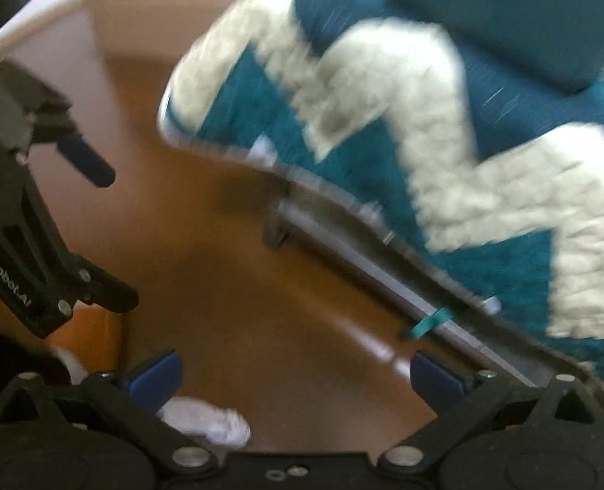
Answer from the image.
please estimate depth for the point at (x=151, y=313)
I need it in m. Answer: 0.51 m
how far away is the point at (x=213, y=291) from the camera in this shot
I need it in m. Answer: 0.53 m
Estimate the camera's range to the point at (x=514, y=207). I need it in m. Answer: 0.22 m
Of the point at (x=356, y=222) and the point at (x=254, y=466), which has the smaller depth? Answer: The point at (x=254, y=466)
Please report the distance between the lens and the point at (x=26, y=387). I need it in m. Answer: 0.07 m
